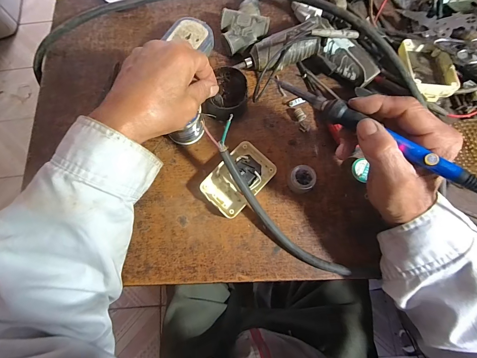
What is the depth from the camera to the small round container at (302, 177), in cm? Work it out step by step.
Opposite edges: (302, 164), (302, 193)
Actual size parallel to the image plane ≈ 3.7 cm
Size in pixels = 193 - 164 = 29 px
Focal length ≈ 260 px
Distance = focal length · actual size / size in pixels = 260 · 3.7 / 29 = 33.2 cm
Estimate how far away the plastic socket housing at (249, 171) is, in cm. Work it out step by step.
Opposite edges: (262, 153), (212, 205)
Actual size parallel to the image plane ≈ 9.0 cm
Size in pixels = √((262 - 212)² + (205 - 153)²) = 72 px
Distance = focal length · actual size / size in pixels = 260 · 9.0 / 72 = 32.5 cm
